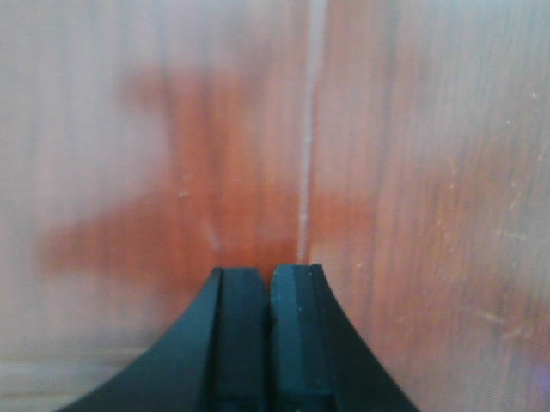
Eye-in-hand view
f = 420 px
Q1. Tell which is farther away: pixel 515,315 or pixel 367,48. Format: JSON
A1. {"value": "pixel 515,315"}

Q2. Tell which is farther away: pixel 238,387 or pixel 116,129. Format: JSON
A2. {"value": "pixel 116,129"}

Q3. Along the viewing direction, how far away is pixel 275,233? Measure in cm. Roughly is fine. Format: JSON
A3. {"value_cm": 13}

